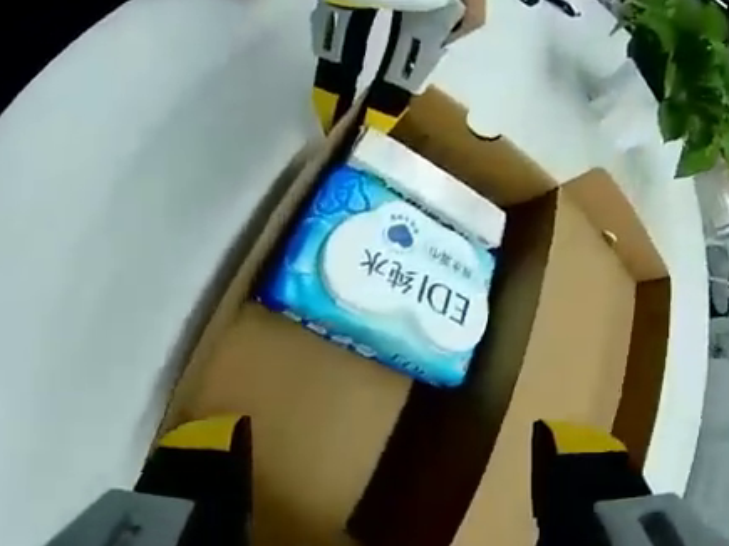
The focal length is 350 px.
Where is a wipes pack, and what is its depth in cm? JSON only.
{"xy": [382, 267], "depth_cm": 19.8}
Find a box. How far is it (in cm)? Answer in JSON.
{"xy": [394, 483], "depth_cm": 21.3}
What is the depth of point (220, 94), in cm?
25.9
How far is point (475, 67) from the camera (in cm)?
39.7
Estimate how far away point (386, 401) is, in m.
0.24
